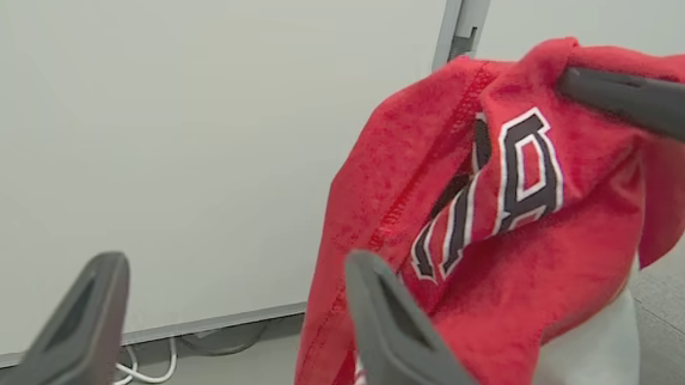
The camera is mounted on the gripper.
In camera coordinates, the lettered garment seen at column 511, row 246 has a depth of 23 centimeters.
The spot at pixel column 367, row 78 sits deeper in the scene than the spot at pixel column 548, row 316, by 59 centimeters.
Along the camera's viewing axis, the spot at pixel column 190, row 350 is 88 centimeters out.
